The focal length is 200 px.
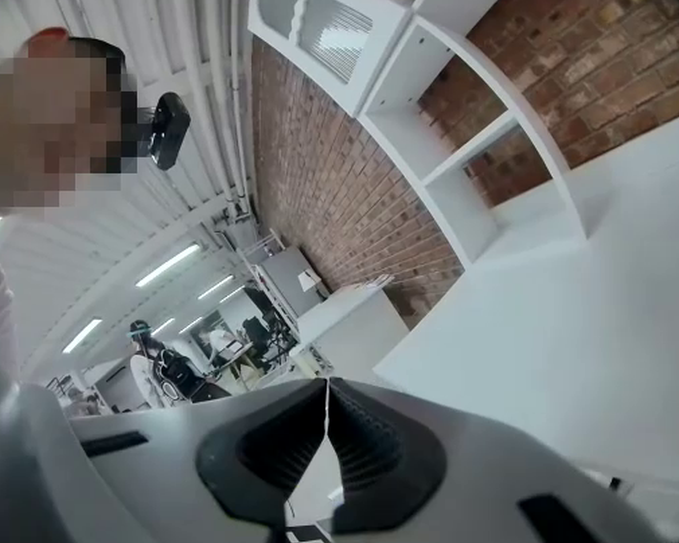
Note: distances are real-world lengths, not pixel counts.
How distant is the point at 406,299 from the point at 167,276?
4.481 meters

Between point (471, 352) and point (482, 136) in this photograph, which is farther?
point (482, 136)

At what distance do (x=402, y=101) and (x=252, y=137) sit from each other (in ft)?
6.242

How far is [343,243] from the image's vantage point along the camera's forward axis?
1.622 m

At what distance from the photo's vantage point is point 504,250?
1.352 ft

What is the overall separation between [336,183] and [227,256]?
3486 mm

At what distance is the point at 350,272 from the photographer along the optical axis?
72.05 inches

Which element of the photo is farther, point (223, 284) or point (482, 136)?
point (223, 284)

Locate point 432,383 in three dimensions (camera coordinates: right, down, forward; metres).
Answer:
(0.130, 0.154, 0.246)

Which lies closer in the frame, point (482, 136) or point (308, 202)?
point (482, 136)

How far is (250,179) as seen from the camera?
7.831ft

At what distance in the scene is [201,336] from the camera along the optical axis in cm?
366.0

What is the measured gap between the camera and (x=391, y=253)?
1.213m

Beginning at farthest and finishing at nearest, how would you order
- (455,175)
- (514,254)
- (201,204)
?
(201,204) > (455,175) > (514,254)

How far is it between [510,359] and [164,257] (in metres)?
4.052

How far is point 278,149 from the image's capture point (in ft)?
4.999

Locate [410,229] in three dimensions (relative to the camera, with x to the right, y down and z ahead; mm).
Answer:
(355, -213, 982)

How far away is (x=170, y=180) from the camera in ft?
6.122

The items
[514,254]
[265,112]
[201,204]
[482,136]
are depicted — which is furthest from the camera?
[201,204]

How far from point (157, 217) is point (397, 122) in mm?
3093

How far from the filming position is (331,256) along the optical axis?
1.961m

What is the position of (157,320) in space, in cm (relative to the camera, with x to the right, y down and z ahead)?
(-387.4, 101.0, 338.7)

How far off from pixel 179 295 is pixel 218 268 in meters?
1.034
